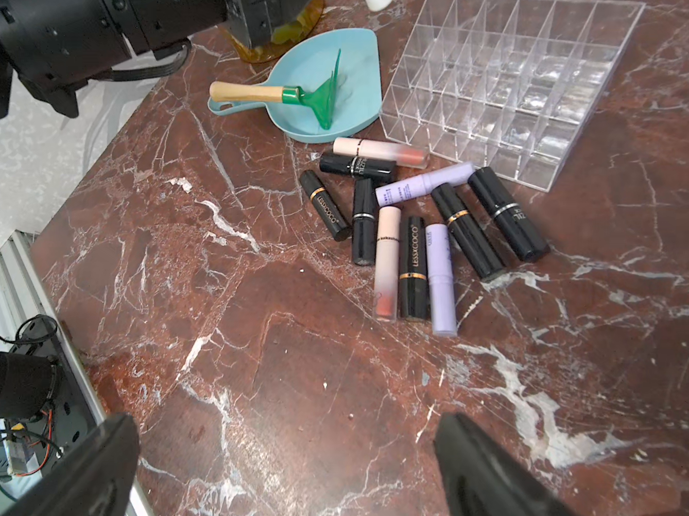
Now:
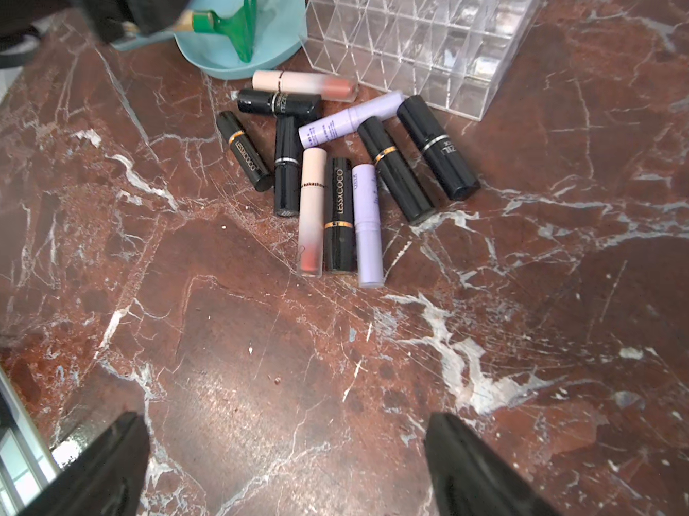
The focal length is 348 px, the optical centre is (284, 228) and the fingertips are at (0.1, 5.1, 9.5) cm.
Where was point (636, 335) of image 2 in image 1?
out of view
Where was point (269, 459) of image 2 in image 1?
[342, 492]
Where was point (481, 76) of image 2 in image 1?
[548, 153]
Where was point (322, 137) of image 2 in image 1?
[397, 197]
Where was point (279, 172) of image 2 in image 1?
[358, 225]
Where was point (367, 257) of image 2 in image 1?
[440, 307]
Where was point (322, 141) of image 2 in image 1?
[396, 201]
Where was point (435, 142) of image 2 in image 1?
[506, 209]
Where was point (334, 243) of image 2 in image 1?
[409, 292]
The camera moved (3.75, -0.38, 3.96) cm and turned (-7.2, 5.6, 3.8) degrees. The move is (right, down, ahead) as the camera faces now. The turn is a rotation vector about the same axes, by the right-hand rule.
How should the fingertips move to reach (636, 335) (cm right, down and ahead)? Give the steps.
Same point in image 1: out of view, so can't triangulate
Estimated depth ≈ 18.4 cm
Right of the camera ≈ 18.7 cm
Down from the camera ≈ 5.3 cm
From the fingertips = (right, down, depth) - fingertips = (18.7, 5.3, 18.4) - (0.1, 5.1, 9.5) = (18.6, 0.2, 8.9) cm
Is that point where the fingertips would close? no
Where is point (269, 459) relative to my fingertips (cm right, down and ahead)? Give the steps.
Same point in image 1: (342, 492)
Lens distortion: small
Corrected for the turn = (342, 492) rotated by (7.2, -5.6, -3.8) degrees = (319, 423)
Disparity in x = 319 - 269 = 50 px
Pixels from centre = 319 - 284 = 35 px
Depth = (focal length · move right - pixels from centre · move ahead) / disparity = (348 · 3.75 - 35 · 3.96) / 50 = (1305 - 138.6) / 50 = 1166.4 / 50 = 23.3 cm
Right of the camera ≈ -1.0 cm
Down from the camera ≈ 14.5 cm
From the fingertips = (right, down, depth) - fingertips = (-1.0, 14.5, 23.3) - (0.1, 5.1, 9.5) = (-1.1, 9.4, 13.8) cm
Is that point where the fingertips would close? no
